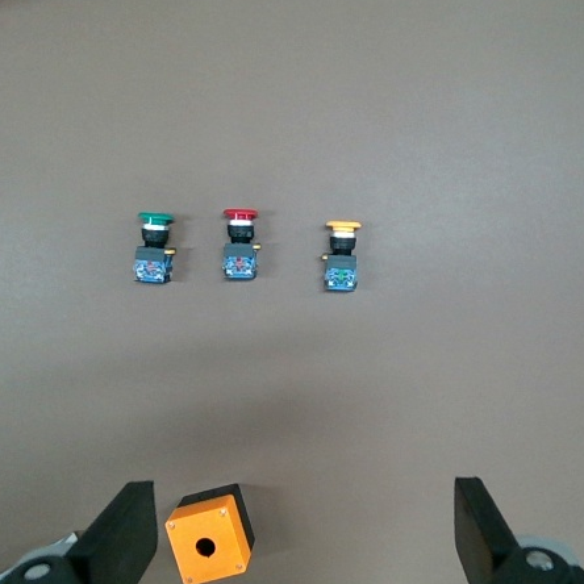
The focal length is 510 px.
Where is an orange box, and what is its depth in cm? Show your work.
Pixel: (208, 528)
Edges: (199, 492), (221, 578)
Size in pixels = sqrt((221 - 199)^2 + (578 - 492)^2) = 89 px
Physical size ≈ 9.8 cm
Distance from the camera = focal length * physical size / size in pixels = 510 * 9.8 / 89 = 56.2 cm
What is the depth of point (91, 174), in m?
0.586
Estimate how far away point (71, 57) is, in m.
0.575
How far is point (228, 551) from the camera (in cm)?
55.8
